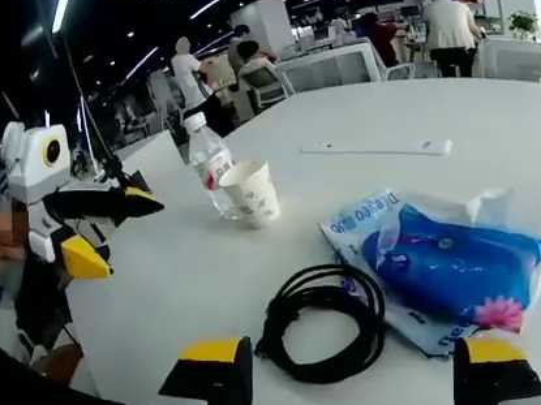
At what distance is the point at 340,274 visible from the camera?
10.23 inches

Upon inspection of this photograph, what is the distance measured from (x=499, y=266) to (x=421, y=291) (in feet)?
0.218

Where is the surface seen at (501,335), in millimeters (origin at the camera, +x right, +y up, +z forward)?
(179, -111, 144)

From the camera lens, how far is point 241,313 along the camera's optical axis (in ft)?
0.971

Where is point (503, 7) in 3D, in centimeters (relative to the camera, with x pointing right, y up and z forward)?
(325.6, 322.9, 224.9)

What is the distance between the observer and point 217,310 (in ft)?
1.035

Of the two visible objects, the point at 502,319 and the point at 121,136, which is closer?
the point at 502,319

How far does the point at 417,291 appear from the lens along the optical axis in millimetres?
187

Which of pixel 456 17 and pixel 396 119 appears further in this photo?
pixel 456 17

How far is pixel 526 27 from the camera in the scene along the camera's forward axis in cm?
156.8

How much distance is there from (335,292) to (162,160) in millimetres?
2263

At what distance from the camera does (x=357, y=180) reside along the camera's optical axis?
41.9 centimetres

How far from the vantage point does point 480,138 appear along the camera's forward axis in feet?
1.251

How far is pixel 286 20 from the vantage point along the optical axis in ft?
13.899

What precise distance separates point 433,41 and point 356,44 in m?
1.814

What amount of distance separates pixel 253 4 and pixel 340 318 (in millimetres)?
5093

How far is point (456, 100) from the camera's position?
564mm

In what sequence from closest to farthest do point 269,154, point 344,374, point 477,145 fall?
1. point 344,374
2. point 477,145
3. point 269,154

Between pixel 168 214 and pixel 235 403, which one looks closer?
pixel 235 403

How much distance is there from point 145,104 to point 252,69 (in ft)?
9.760

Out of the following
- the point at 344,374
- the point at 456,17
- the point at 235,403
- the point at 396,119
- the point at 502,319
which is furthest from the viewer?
the point at 456,17

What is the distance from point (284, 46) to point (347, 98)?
4.131m

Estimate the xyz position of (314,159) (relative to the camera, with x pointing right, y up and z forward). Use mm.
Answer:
(87, 86, 542)
